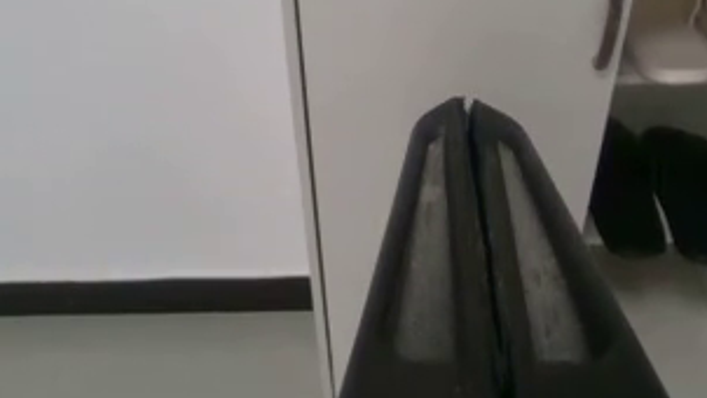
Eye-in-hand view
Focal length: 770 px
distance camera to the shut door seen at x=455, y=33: 536mm
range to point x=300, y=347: 1111mm
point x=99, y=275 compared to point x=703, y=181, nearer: point x=703, y=181
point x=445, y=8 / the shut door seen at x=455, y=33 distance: 23mm
